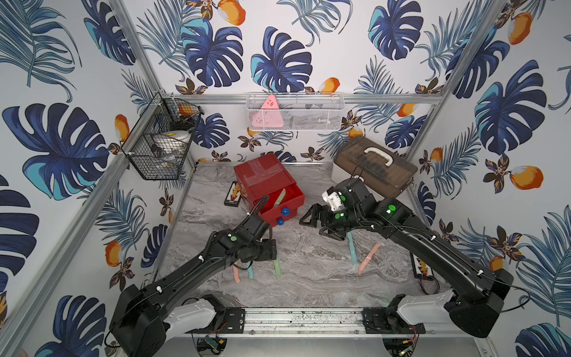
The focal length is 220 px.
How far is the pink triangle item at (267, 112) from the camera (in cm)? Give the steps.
Real span ≈ 11.6 cm
Edges: (267, 98), (267, 127)
Span in the image = 127 − 98 = 29 px
Depth = focal length × real span ÷ span in the image = 220 × 11.6 ÷ 29 = 88.0 cm
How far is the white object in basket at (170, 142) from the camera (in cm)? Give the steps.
Real span ≈ 12.8 cm
Edges: (153, 142), (188, 142)
Span in the image = 188 − 153 = 35 px
Depth = focal length × real span ÷ span in the image = 220 × 12.8 ÷ 35 = 80.5 cm
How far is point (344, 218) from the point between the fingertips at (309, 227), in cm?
14.5
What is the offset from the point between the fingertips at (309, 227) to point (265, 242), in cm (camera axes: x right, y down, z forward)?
-14.1, 5.4, 2.5
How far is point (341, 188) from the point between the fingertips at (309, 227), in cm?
20.8
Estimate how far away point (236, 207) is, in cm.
106.0
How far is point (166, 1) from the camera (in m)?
0.708
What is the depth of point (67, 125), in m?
0.554
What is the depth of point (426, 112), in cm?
102.2
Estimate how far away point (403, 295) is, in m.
0.672
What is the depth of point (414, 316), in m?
0.599
